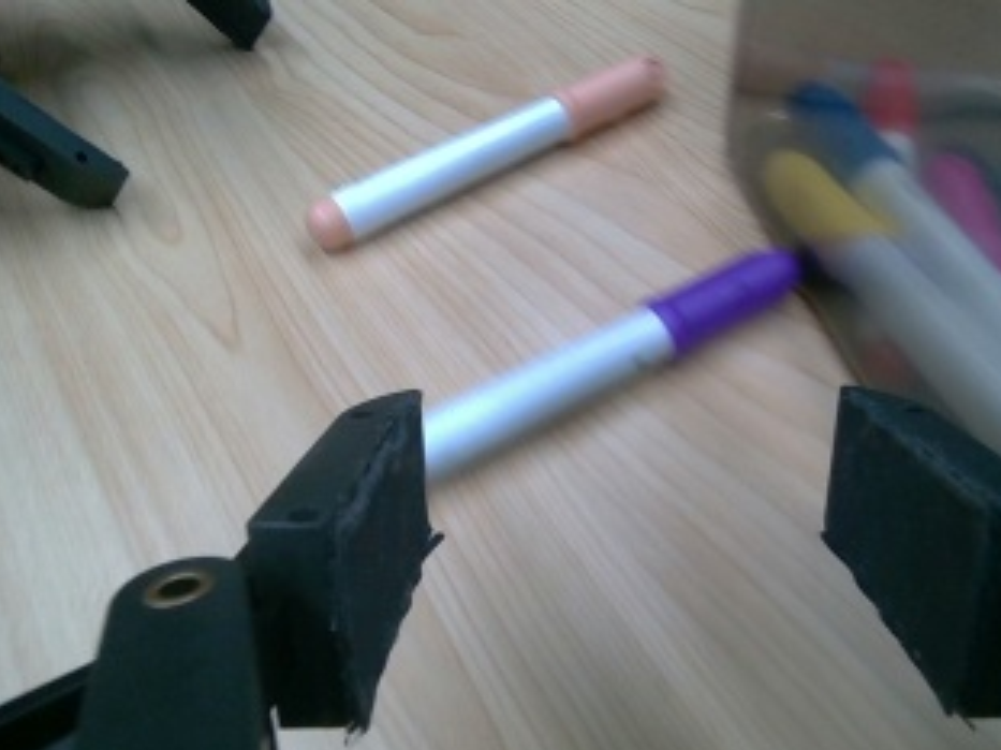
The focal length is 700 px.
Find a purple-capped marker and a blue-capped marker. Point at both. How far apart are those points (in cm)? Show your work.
Purple-capped marker: at (494, 413), depth ≈ 16.5 cm
Blue-capped marker: at (860, 156), depth ≈ 18.9 cm
Difference across the image ≈ 11.9 cm
Depth difference = 18.9 − 16.5 = 2.4 cm
Total distance = √(difference across the image² + depth difference²) = √(11.9² + 2.4²) = 12.1 cm
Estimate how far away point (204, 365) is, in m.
0.185
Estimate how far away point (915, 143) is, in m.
0.208
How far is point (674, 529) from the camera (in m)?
0.162
